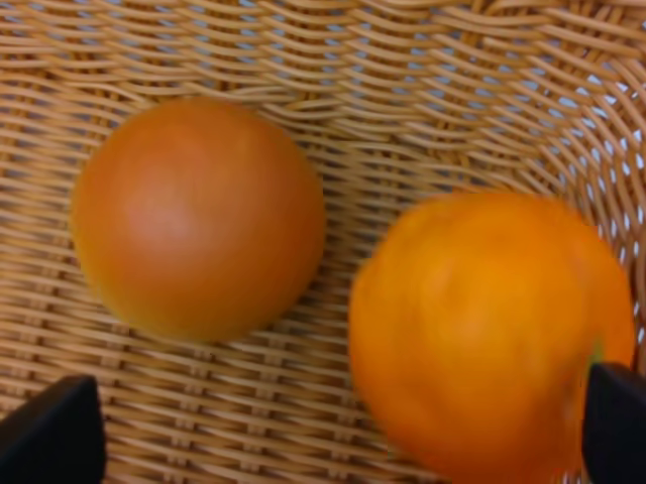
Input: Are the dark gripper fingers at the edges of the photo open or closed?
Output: open
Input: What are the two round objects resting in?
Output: a woven basket
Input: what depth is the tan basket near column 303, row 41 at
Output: 7.5 inches
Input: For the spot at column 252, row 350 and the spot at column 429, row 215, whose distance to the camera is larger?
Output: the spot at column 252, row 350
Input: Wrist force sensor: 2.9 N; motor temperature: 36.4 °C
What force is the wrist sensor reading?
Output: The wrist force sensor reads 2.9 N.
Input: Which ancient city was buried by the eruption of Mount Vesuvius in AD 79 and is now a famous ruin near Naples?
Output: The city was Pompeii.
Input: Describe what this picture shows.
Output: Two round, orange-coloured objects that look like fruit lie in a tan woven basket, with dark gripper fingertips at the lower left and right edges.
